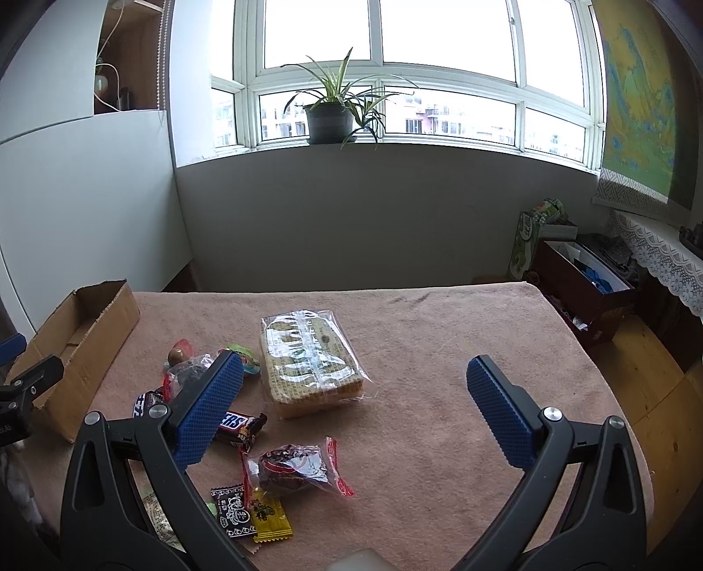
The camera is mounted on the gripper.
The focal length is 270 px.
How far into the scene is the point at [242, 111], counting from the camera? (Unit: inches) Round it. 46 in
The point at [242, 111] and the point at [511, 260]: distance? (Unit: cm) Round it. 146 cm
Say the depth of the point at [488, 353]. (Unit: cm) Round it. 26 cm
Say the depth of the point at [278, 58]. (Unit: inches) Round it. 42 in
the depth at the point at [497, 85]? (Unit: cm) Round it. 110 cm
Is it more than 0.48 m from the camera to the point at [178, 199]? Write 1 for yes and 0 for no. 1
